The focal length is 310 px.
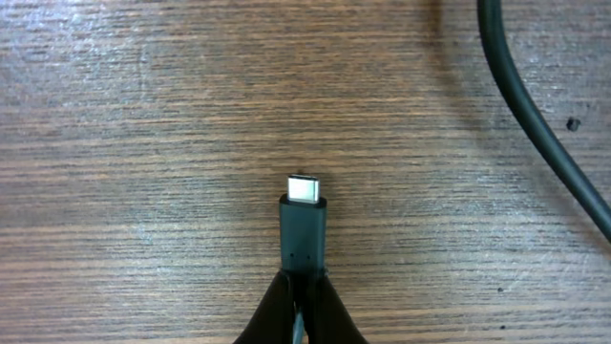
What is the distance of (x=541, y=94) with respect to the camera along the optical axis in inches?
2.92

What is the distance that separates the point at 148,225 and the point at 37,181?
0.032 m

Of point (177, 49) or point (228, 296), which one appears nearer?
point (177, 49)

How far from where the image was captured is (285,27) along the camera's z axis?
69mm

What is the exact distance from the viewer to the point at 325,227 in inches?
3.42

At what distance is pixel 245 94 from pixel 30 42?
0.166 feet

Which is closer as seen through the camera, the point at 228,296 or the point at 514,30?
the point at 514,30

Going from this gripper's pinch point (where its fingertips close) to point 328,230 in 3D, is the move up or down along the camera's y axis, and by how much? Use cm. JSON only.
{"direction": "up", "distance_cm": 1.8}

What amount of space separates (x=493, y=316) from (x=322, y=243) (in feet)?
0.218

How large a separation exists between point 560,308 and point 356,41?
4.23 inches

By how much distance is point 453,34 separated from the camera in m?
0.069

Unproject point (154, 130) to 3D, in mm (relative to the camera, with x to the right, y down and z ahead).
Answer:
(-38, -10, 79)

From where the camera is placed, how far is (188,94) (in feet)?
0.247

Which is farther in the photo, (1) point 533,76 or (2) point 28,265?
(2) point 28,265

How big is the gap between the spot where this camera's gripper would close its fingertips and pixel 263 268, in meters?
0.013

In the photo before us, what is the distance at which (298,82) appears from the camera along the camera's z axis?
0.074 m

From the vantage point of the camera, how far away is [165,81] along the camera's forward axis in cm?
7.4

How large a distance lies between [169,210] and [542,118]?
0.099 m

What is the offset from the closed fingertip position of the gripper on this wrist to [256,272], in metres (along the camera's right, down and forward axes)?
(-0.014, -0.003, 0.001)

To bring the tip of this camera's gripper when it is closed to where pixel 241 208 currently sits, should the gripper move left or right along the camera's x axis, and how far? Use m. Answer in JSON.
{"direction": "left", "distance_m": 0.017}

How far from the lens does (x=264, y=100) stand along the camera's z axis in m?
0.076

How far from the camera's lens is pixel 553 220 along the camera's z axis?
8.7cm

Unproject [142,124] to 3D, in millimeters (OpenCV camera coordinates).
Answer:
(-41, -12, 78)

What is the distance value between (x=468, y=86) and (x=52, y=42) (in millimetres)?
98

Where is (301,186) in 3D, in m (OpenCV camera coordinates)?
(0.000, 0.004, 0.082)
